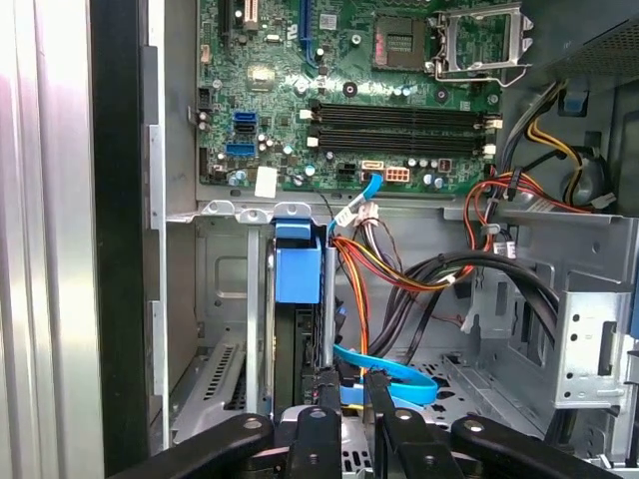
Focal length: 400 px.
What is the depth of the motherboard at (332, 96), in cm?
32.7
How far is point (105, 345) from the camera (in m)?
0.170
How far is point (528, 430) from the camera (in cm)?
24.9
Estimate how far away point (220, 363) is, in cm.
29.8
